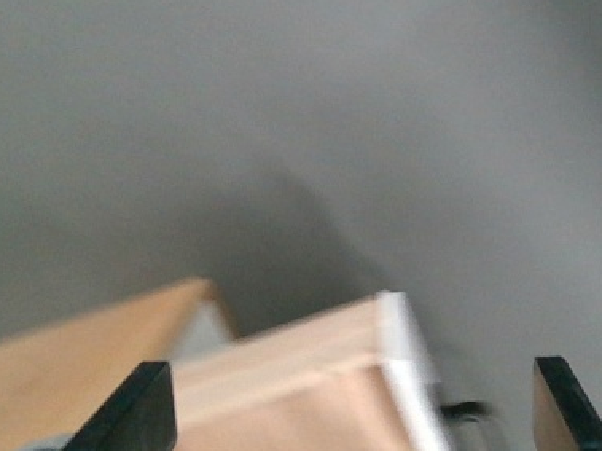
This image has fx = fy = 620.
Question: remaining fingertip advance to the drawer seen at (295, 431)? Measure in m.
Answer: 0.236

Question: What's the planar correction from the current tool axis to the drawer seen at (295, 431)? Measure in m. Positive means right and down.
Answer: -0.057, 0.136

